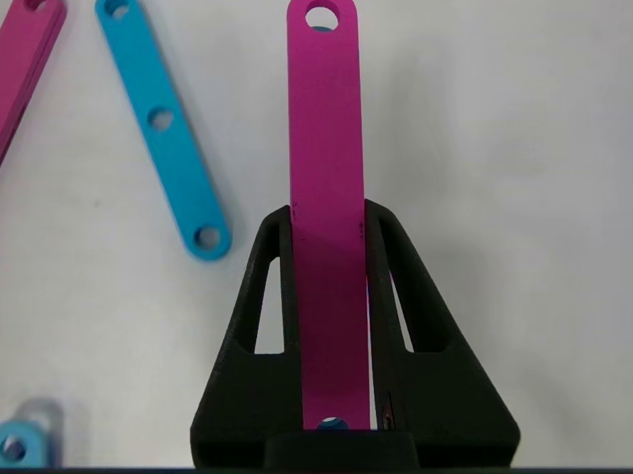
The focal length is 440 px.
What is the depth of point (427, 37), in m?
0.18
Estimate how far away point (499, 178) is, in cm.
17.2
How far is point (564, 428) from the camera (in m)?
0.16
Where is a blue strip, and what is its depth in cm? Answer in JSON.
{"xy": [171, 143], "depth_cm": 16.7}
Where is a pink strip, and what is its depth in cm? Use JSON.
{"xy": [326, 151], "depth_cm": 12.6}
